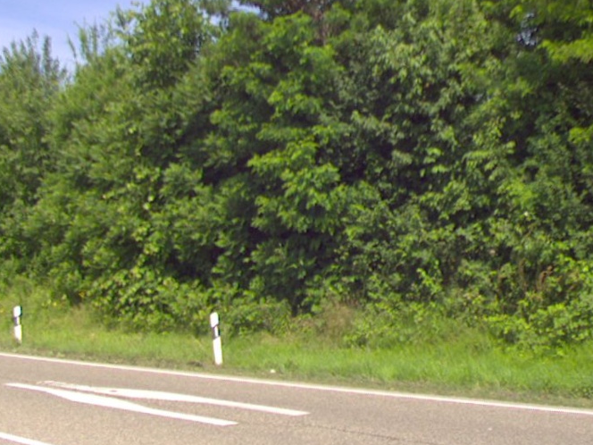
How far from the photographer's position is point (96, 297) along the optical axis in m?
23.3

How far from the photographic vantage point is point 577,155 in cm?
1585

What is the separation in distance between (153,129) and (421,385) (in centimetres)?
1086

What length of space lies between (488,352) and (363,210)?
13.9ft

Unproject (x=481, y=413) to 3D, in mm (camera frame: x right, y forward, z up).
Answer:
(2244, 10777, -2251)

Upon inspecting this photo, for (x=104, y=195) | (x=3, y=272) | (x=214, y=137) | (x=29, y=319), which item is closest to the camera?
(x=214, y=137)

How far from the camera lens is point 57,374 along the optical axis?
598 inches

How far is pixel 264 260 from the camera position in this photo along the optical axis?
19.5 metres

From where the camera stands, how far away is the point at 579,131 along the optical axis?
15128 mm

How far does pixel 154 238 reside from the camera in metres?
21.6

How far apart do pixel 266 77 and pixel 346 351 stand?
5700 millimetres

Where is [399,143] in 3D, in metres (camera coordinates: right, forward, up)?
(2.01, 17.63, 1.50)

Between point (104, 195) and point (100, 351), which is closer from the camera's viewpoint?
point (100, 351)

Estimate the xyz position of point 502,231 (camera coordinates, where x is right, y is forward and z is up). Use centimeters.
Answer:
(374, 1627, -18)

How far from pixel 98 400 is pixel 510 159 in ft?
30.2

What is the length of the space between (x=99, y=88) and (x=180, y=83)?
492 centimetres

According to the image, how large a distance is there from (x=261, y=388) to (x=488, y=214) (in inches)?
245

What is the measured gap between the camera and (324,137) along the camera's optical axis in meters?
17.9

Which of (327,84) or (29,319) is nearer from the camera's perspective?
(327,84)

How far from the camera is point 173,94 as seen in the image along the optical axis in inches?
841

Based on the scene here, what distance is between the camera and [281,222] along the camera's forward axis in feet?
64.0

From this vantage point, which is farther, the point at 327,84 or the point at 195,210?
the point at 195,210

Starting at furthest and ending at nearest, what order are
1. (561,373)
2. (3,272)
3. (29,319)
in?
1. (3,272)
2. (29,319)
3. (561,373)
